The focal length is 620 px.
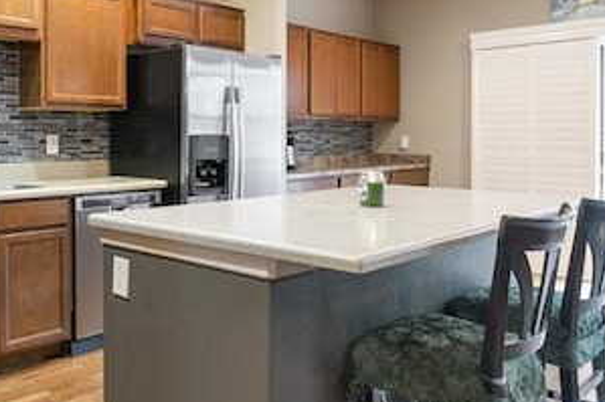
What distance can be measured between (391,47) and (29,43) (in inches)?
159

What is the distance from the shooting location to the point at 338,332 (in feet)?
6.31

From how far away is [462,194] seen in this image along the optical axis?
10.1 ft

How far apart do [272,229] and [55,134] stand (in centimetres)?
250

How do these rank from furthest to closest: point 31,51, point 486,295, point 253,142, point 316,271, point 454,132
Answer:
point 454,132 > point 253,142 > point 31,51 > point 486,295 > point 316,271

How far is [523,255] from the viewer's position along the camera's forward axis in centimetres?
173

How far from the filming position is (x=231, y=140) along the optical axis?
3985 mm

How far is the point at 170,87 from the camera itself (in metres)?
3.72

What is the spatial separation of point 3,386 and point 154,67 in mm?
2060

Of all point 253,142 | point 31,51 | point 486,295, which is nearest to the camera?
point 486,295

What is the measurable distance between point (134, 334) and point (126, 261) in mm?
239

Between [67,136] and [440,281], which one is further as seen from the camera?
[67,136]

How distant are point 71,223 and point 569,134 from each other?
423 cm

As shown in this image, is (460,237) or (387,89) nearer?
(460,237)

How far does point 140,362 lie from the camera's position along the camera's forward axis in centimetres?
200

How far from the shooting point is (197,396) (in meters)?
1.85

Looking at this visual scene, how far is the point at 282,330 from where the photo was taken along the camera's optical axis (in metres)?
1.70

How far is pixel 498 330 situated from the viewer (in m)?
1.72

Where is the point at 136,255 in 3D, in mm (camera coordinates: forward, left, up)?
(1957, 539, -177)

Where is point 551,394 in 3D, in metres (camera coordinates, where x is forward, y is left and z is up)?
(2.57, -0.88, -0.70)

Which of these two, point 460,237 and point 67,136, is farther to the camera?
point 67,136

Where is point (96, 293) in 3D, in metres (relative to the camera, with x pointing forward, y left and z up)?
(3.38, 1.16, -0.53)

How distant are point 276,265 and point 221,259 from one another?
182 mm
